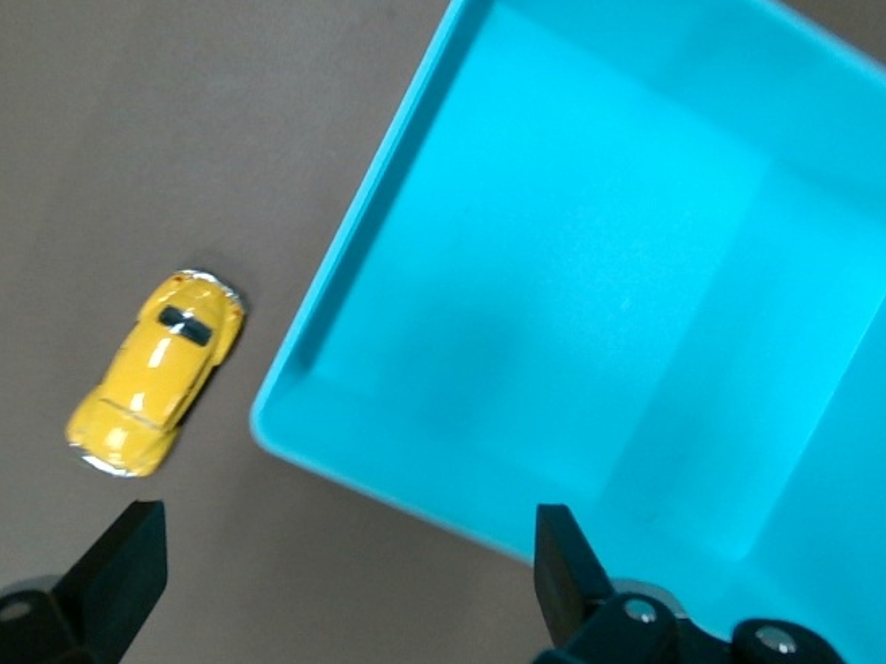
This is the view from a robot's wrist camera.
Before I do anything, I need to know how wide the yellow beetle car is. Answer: Maybe 4.2 cm.
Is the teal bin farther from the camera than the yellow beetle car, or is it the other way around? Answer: It would be the teal bin.
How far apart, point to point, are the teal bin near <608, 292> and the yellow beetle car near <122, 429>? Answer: 26.0 cm
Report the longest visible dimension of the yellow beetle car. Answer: Looks like 10.8 cm.
